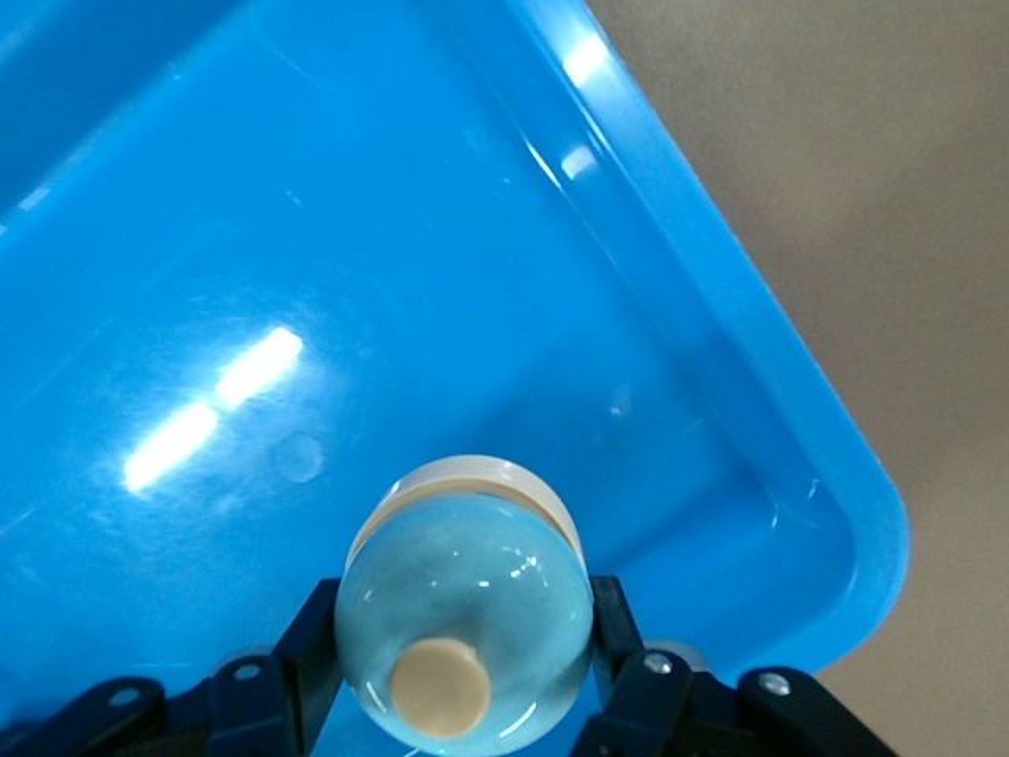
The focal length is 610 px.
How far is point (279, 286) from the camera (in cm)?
18.3
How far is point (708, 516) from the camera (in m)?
0.19
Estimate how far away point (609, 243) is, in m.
0.17
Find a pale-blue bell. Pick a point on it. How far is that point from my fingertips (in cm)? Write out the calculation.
Where the fingertips would meet: pixel (467, 603), depth ≈ 16.4 cm
Pale-blue bell: pixel (465, 607), depth ≈ 12.0 cm
Forward = object depth - fingertip depth = 12.0 - 16.4 = -4.4 cm
Right of the fingertips ≈ 0.2 cm
Down from the fingertips ≈ -1.5 cm
Distance = sqrt(forward^2 + right^2 + down^2) = sqrt((-4.4)^2 + 0.2^2 + (-1.5)^2) = 4.7 cm
